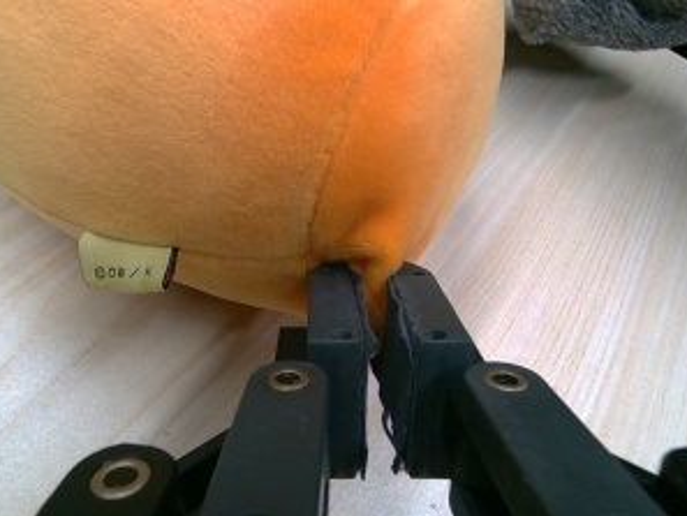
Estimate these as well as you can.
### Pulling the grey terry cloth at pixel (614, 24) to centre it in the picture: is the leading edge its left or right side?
left

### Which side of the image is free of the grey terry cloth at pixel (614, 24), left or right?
left

